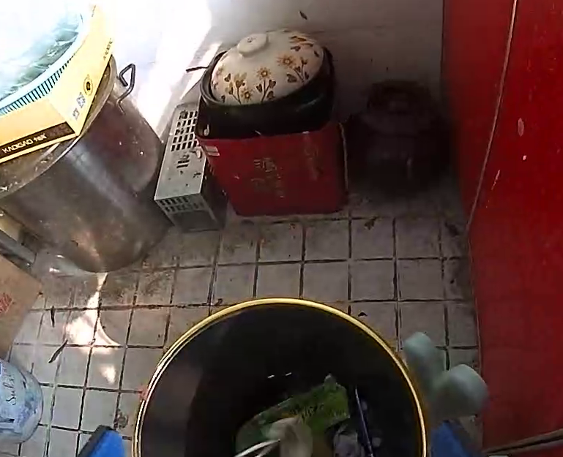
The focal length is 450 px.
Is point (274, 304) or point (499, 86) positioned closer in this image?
point (274, 304)

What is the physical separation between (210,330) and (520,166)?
36.7 cm

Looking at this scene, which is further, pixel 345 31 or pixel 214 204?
pixel 214 204

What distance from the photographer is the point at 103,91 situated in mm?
802

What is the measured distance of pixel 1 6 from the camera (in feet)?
1.968

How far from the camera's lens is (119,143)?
0.867 metres

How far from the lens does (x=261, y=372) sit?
1.630 ft

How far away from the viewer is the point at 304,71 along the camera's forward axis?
78.8 centimetres

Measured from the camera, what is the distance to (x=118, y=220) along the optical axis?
0.956 m

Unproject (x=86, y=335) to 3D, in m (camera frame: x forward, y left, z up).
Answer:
(1.000, 0.479, -0.246)

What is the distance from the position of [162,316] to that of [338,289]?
40.0 cm

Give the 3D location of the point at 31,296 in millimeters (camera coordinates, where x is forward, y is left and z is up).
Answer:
(1086, 686, -161)

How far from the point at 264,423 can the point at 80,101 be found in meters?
0.636

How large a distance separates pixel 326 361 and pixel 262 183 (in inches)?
20.48

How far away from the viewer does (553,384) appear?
0.338 m

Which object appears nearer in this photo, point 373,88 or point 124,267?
point 373,88

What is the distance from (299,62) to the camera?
789mm

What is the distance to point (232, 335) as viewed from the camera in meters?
0.405

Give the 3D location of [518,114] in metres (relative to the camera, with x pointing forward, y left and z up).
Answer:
(0.431, -0.254, 0.135)

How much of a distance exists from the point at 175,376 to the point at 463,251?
2.327 ft

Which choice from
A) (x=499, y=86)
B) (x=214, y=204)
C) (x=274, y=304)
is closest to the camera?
(x=274, y=304)

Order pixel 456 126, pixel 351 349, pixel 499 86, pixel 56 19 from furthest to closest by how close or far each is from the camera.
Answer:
pixel 456 126 > pixel 56 19 > pixel 499 86 > pixel 351 349

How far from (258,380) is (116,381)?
56.1 centimetres
